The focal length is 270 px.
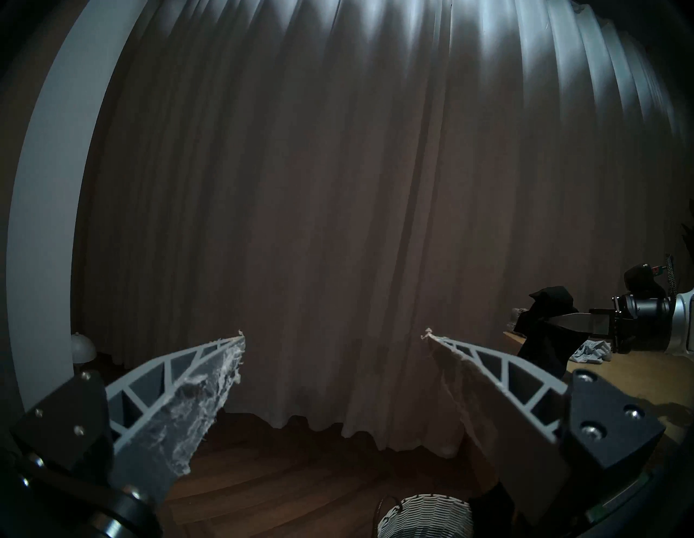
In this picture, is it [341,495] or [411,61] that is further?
[411,61]

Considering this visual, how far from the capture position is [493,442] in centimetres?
6.7

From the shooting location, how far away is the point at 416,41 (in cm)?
110.3

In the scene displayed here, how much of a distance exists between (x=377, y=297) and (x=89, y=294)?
5.457ft

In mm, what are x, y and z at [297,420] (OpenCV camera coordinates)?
(-220, 768, 1268)

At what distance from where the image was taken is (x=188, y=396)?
0.235 feet

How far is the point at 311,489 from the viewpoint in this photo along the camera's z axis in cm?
86.0

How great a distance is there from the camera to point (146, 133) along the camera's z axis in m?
1.234

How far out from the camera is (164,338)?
4.153 ft

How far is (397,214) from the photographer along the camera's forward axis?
113.7cm

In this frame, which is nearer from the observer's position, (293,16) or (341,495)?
(341,495)

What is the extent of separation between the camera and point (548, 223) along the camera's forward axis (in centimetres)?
112.7

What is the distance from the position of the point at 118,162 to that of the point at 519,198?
6.832ft

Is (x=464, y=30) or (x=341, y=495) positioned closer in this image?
(x=341, y=495)

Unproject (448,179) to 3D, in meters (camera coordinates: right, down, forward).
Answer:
(0.473, -0.387, 1.124)

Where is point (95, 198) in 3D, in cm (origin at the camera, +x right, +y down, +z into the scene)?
(-141.6, -39.5, 128.6)

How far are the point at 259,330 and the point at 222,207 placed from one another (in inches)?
23.66

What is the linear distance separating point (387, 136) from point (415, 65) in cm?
37.9

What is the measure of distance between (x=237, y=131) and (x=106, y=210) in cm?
88.9

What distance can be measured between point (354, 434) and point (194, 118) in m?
1.749

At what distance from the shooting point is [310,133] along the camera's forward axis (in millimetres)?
1153
